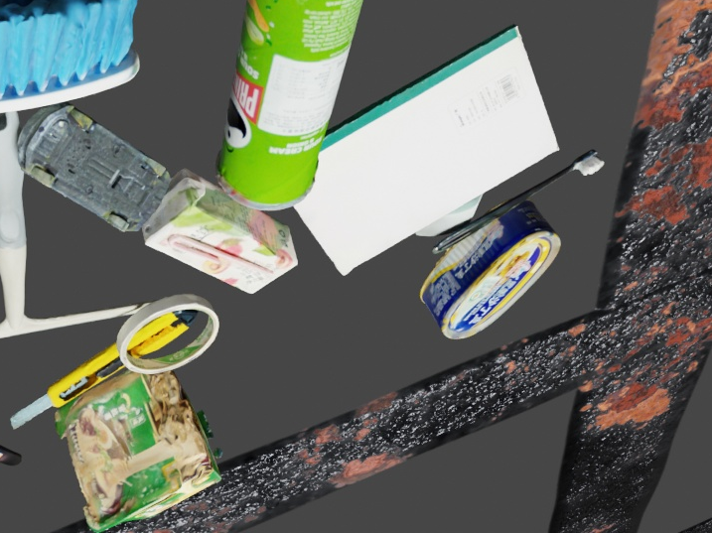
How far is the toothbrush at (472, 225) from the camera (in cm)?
81.1
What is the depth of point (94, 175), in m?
0.58
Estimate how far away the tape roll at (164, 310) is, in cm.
75.3
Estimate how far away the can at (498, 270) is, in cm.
85.7
